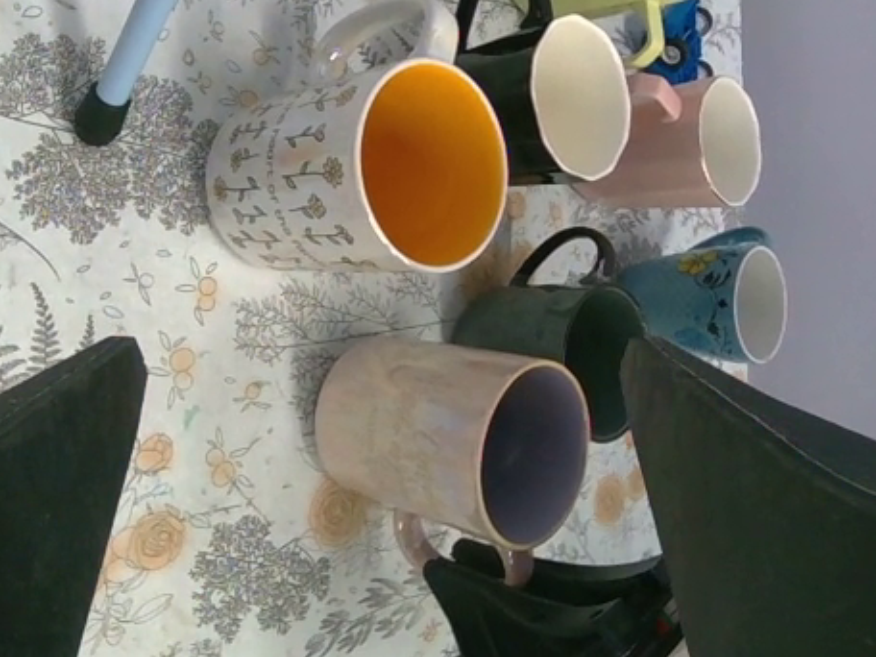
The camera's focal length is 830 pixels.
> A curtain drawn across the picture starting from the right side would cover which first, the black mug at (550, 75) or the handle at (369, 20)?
the black mug
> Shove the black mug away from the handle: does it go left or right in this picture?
right
